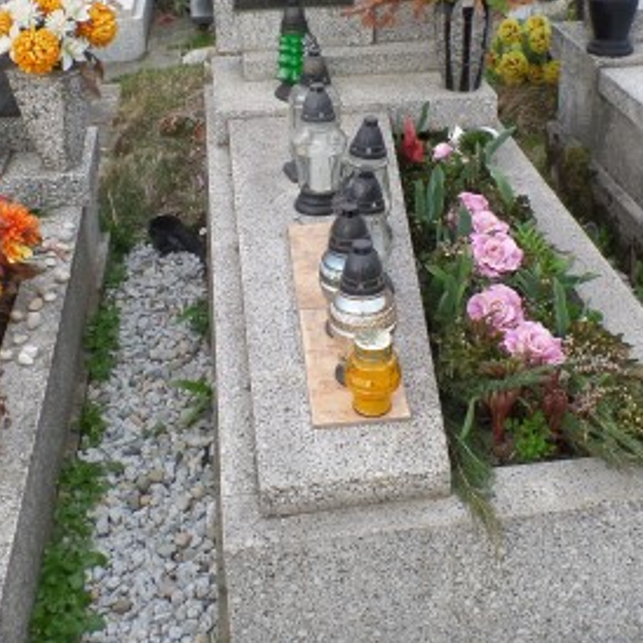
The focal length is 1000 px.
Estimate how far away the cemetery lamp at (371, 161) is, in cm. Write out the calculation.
Endpoints: (381, 122), (379, 207)
Physical size ≈ 19.0 cm
Apparent size = √((381 - 379)² + (207 - 122)²) = 85 px
Depth = focal length · physical size / apparent size = 1000 · 19.0 / 85 = 223.5 cm
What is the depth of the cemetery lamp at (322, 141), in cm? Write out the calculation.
Endpoints: (320, 82), (319, 216)
Physical size ≈ 31.5 cm
Apparent size = √((320 - 319)² + (216 - 82)²) = 134 px
Depth = focal length · physical size / apparent size = 1000 · 31.5 / 134 = 235.1 cm
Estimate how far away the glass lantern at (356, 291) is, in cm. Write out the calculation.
Endpoints: (359, 240), (359, 337)
Physical size ≈ 18.0 cm
Apparent size = 337 - 240 = 97 px
Depth = focal length · physical size / apparent size = 1000 · 18.0 / 97 = 185.6 cm
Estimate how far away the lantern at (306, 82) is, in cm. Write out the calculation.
Endpoints: (307, 52), (297, 182)
Physical size ≈ 33.4 cm
Apparent size = √((307 - 297)² + (182 - 52)²) = 130 px
Depth = focal length · physical size / apparent size = 1000 · 33.4 / 130 = 256.9 cm
